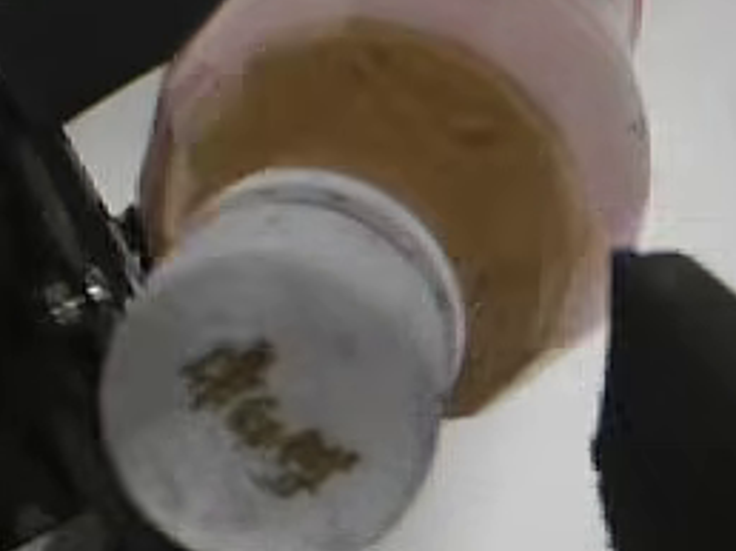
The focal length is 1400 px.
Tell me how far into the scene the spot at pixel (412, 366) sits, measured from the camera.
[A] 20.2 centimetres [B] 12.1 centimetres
B
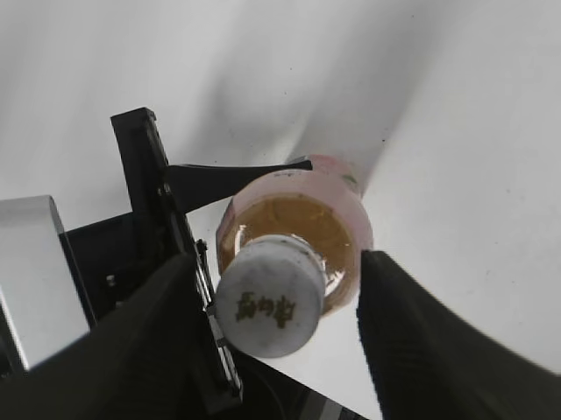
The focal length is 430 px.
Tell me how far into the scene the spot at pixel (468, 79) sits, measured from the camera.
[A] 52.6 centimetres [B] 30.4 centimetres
B
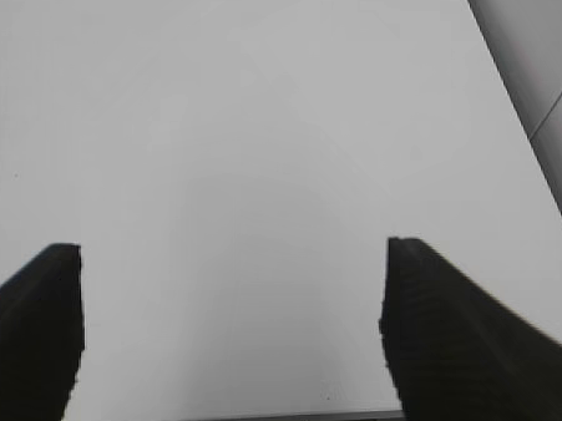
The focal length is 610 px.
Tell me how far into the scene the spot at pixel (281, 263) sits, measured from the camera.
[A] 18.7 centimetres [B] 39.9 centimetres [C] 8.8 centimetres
B
